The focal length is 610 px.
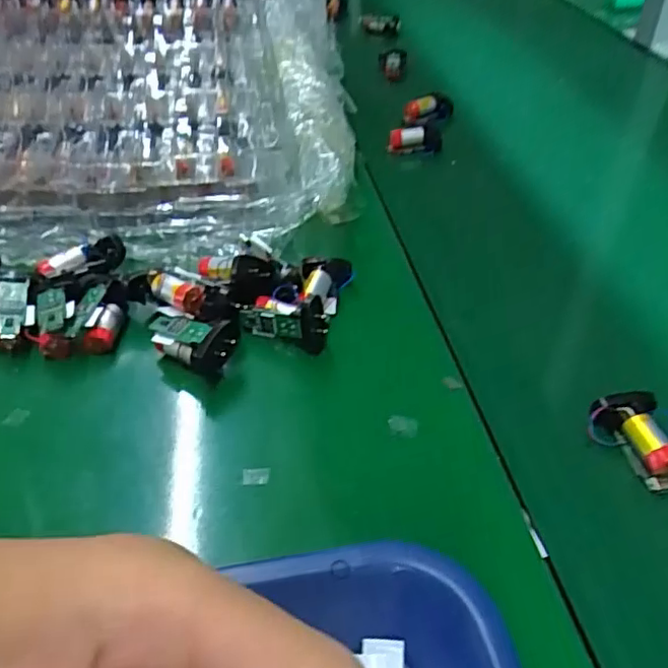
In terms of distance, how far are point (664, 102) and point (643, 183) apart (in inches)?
4.39

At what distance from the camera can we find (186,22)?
0.598 m

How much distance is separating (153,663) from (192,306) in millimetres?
259

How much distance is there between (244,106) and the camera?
0.473m

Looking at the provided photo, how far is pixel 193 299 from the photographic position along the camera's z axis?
0.352m

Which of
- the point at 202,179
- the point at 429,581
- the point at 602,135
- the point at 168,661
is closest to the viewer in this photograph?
the point at 168,661

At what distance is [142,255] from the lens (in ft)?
1.409

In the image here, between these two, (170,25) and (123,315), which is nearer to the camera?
(123,315)

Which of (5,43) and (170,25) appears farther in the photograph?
(170,25)

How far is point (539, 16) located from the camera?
32.36 inches

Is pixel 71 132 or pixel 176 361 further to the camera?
pixel 71 132

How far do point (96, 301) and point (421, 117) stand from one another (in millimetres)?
398

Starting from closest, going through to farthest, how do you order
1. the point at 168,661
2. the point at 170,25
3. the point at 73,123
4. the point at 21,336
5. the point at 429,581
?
the point at 168,661
the point at 429,581
the point at 21,336
the point at 73,123
the point at 170,25

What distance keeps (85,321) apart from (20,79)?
264 millimetres

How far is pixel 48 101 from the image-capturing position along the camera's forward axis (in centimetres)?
45.2

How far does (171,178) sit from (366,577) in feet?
0.900

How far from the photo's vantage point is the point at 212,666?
0.363 ft

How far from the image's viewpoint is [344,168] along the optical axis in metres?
0.476

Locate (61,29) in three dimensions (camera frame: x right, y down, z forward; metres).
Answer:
(-0.254, -0.283, 0.572)

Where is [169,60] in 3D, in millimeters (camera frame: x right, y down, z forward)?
(-144, -239, 537)

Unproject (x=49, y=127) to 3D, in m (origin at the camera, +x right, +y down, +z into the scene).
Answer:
(-0.202, -0.146, 0.435)

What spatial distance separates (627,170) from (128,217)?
0.685m

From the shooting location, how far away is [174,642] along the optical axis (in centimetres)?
11.0
